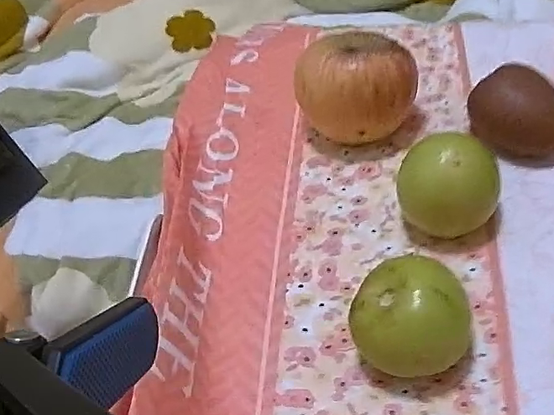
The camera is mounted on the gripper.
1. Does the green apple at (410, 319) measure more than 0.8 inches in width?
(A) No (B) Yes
B
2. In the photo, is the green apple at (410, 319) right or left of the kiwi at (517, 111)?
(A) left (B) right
A
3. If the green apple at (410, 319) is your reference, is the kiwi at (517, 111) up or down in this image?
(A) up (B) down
A
